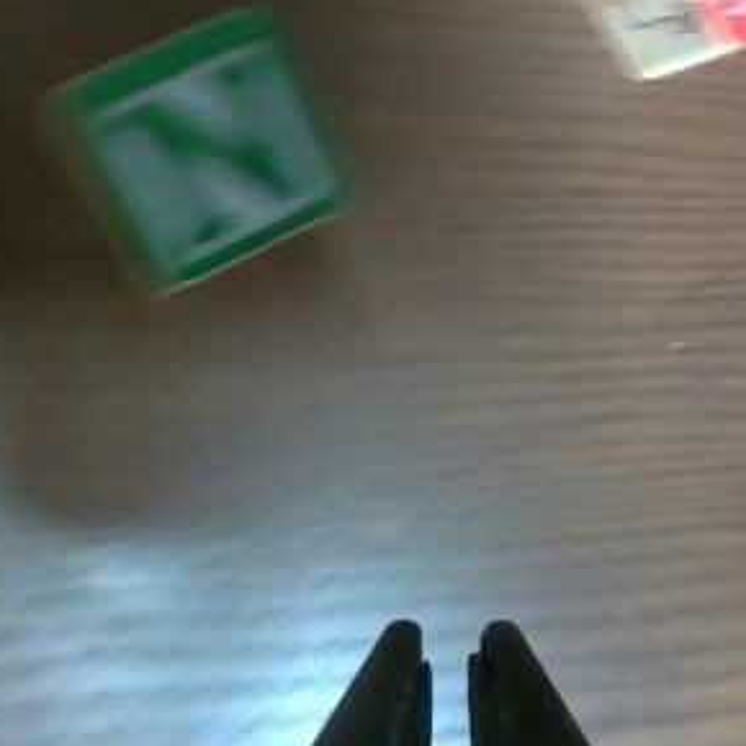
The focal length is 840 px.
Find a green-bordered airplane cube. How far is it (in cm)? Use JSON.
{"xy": [207, 155], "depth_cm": 11.1}
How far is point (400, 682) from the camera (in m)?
0.08
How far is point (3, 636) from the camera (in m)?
0.14
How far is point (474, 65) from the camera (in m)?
0.15
